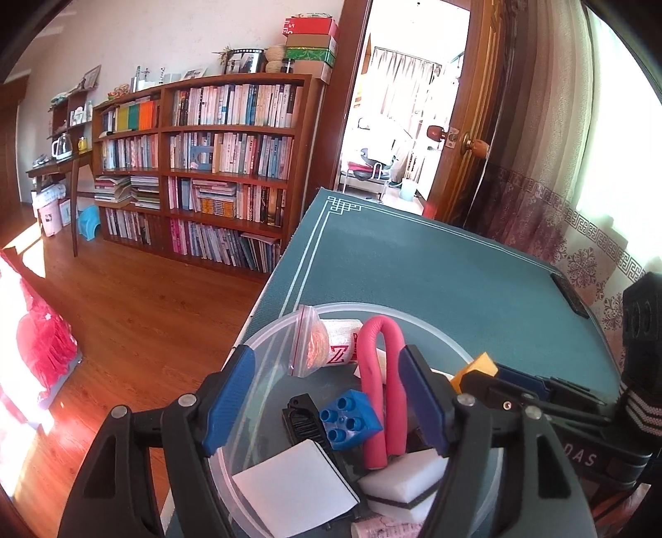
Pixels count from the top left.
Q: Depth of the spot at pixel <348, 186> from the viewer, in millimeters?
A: approx. 3035 mm
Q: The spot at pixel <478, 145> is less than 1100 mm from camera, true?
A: yes
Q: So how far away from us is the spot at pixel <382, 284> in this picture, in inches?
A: approx. 12.8 in
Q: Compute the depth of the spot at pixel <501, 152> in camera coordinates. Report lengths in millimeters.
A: approx. 738 mm
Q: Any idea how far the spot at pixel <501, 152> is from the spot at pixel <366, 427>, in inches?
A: approx. 43.1 in
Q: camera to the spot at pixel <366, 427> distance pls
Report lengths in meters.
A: approx. 0.135 m
